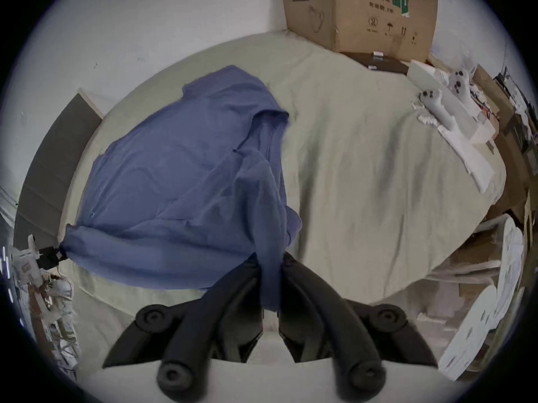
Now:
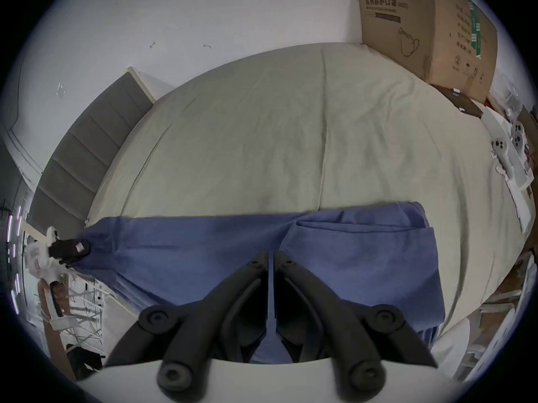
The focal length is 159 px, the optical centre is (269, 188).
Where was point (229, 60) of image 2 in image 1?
[164, 67]
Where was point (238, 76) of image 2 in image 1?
[160, 85]
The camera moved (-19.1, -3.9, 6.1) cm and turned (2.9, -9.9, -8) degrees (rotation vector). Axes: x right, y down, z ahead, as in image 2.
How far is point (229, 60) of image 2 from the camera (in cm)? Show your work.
In image 1: (164, 67)
Lens distortion: too large to triangulate
Estimated depth ≈ 75.6 cm
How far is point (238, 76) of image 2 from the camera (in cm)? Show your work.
In image 1: (160, 85)
Lens distortion: too large to triangulate
Estimated depth ≈ 51.8 cm
